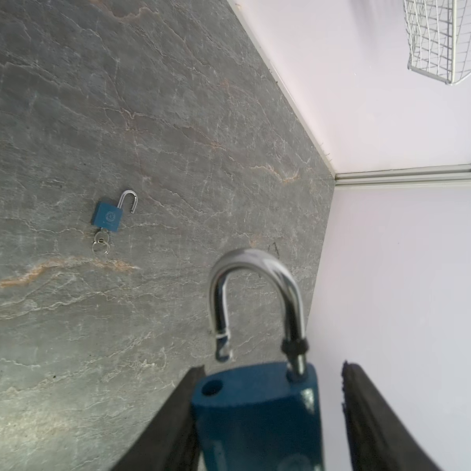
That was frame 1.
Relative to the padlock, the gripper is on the right.
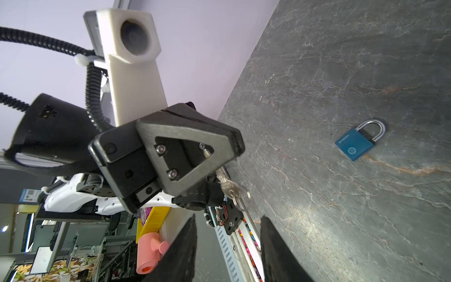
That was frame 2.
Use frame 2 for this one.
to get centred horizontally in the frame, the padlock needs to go left.
